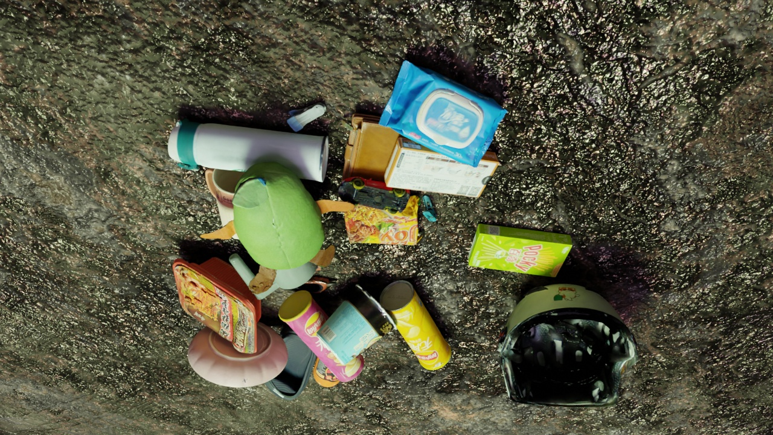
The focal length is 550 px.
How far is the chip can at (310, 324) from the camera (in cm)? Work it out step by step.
Edges: (287, 297), (359, 374)
Real size across the line of sight ≈ 20.7 cm
Size in the image = √((359 - 287)² + (374 - 297)²) = 105 px
Depth = focal length · real size / size in the image = 550 · 20.7 / 105 = 108.4 cm
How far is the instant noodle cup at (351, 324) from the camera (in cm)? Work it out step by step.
Edges: (327, 348), (378, 302)
Real size across the line of sight ≈ 12.7 cm
Size in the image = √((378 - 327)² + (348 - 302)²) = 69 px
Depth = focal length · real size / size in the image = 550 · 12.7 / 69 = 101.2 cm
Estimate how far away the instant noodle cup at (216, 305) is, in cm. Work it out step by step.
Edges: (172, 264), (257, 328)
Real size across the line of sight ≈ 19.7 cm
Size in the image = √((257 - 172)² + (328 - 264)²) = 106 px
Depth = focal length · real size / size in the image = 550 · 19.7 / 106 = 102.2 cm
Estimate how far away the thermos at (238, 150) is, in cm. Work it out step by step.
Edges: (167, 143), (327, 162)
Real size across the line of sight ≈ 23.3 cm
Size in the image = √((327 - 167)² + (162 - 143)²) = 161 px
Depth = focal length · real size / size in the image = 550 · 23.3 / 161 = 79.6 cm
